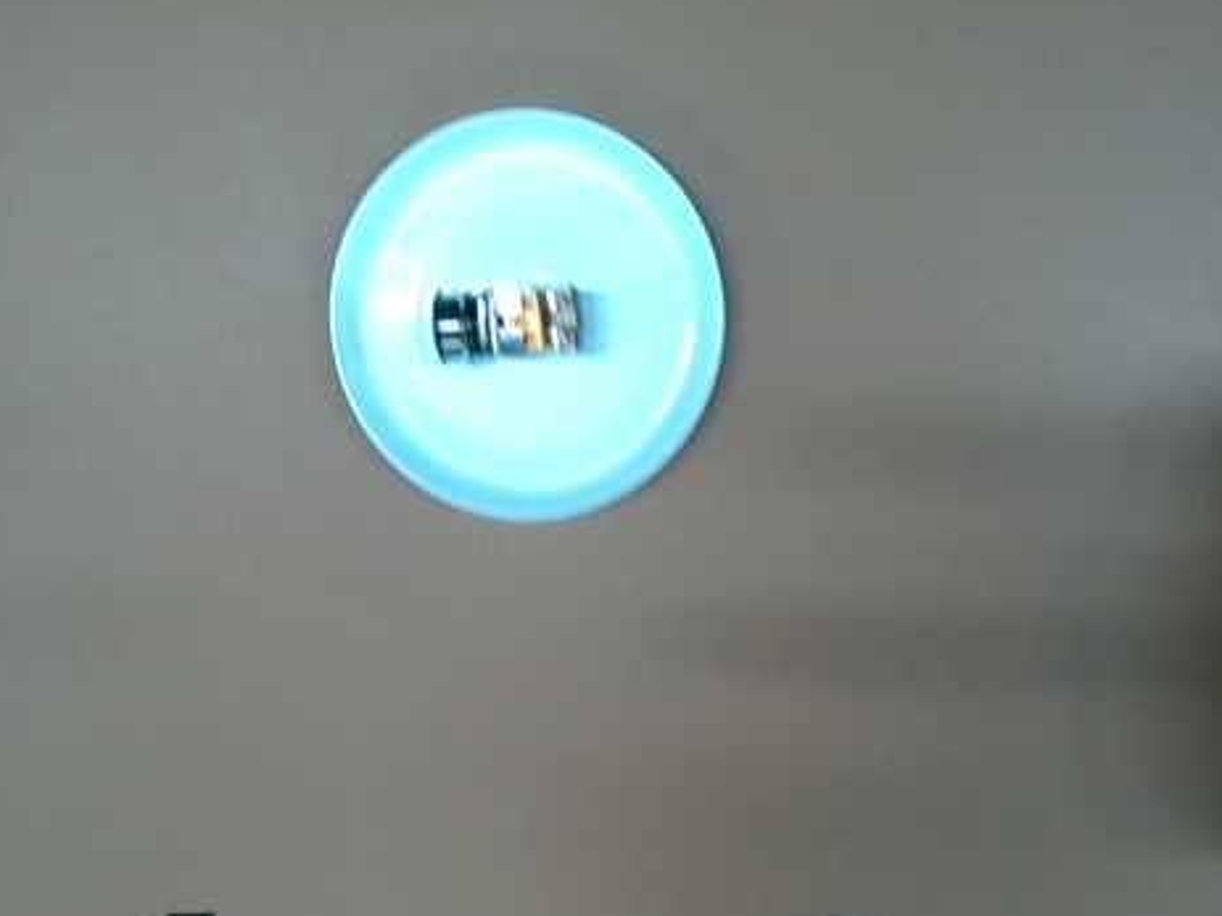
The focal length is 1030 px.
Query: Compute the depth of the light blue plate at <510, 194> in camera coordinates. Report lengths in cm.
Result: 47.6 centimetres
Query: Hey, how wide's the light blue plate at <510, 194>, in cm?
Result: 18.4 centimetres
